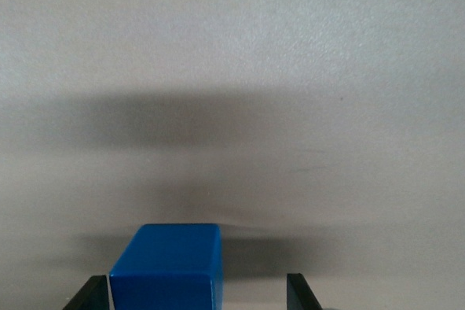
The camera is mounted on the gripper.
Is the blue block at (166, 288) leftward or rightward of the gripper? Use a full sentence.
Compared with the jaws, the blue block at (166, 288) is off to the left.
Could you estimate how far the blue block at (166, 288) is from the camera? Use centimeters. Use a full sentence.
The blue block at (166, 288) has a depth from the camera of 13.5 cm.
